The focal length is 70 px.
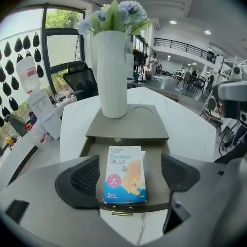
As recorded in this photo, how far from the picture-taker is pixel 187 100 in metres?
1.880

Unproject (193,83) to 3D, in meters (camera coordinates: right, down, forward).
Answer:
(3.311, -1.951, 2.258)

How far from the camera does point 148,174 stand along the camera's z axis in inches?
6.14

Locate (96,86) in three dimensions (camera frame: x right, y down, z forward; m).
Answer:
(-0.485, -0.645, 1.159)

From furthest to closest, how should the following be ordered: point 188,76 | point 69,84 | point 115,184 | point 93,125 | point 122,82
point 188,76 → point 69,84 → point 93,125 → point 122,82 → point 115,184

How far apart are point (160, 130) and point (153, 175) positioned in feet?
0.429

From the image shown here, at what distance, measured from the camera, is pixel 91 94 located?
1.178 meters

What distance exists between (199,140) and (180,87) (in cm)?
374.4

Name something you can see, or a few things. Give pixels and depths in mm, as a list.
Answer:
- package (124, 173): 149 mm

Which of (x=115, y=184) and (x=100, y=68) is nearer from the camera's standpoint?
(x=115, y=184)

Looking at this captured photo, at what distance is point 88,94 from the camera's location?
1.133 m

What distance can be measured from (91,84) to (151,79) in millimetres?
3336

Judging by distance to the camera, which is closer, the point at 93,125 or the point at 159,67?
the point at 93,125

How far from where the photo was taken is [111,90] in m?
0.194

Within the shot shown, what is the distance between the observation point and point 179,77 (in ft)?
12.146

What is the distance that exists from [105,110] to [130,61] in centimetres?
268.1

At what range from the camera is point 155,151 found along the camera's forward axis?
197 millimetres

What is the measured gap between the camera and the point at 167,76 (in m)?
4.520
